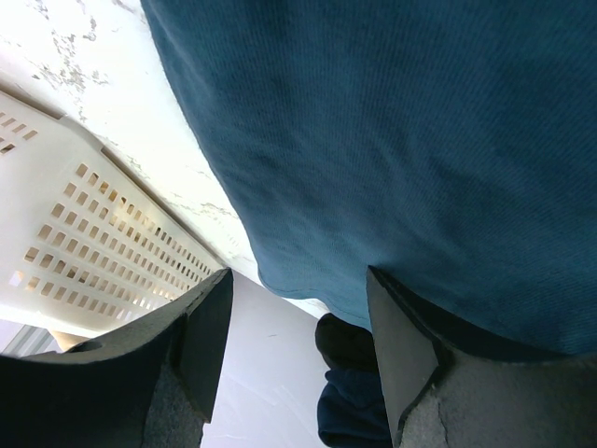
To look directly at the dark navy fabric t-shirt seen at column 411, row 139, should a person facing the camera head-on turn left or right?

left

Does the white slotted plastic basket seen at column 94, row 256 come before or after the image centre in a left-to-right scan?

before

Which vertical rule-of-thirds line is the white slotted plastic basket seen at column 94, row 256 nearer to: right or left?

left

